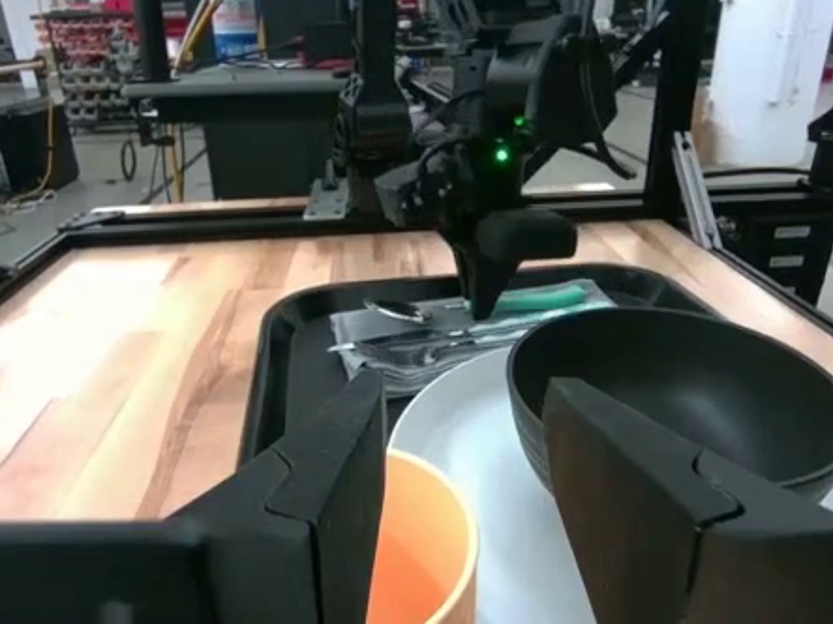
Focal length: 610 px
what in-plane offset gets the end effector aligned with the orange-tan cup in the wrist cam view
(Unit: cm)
Go 0.4 centimeters to the left and 10.4 centimeters down.

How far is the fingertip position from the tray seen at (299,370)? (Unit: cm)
37.2 centimeters away.

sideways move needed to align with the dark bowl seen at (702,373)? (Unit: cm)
About 15.3 centimeters to the right, I think.

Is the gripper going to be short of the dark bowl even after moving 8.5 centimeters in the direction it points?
Yes.

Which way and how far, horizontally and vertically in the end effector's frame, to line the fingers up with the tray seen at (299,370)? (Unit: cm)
The sideways and vertical offset from the gripper's axis to the tray seen at (299,370) is 9.7 centimeters to the left and 16.0 centimeters down.

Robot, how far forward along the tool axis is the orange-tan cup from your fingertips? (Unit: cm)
7.6 centimeters or so.

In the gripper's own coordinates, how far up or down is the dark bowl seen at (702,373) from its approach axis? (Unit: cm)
The up/down move of the end effector in its own frame that lines it up with the dark bowl seen at (702,373) is 10.3 centimeters down.

